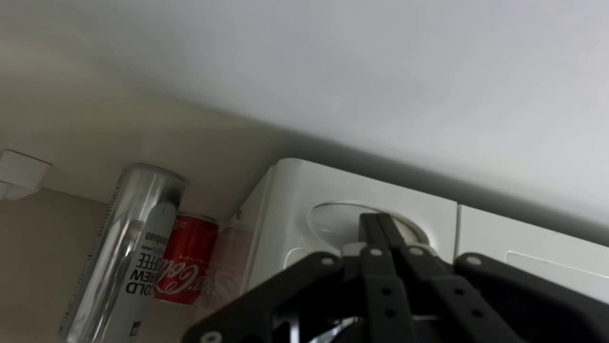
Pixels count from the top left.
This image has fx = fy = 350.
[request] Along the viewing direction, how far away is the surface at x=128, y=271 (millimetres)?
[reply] Around 275 mm.
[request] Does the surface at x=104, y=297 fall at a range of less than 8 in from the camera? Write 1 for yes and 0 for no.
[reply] 0
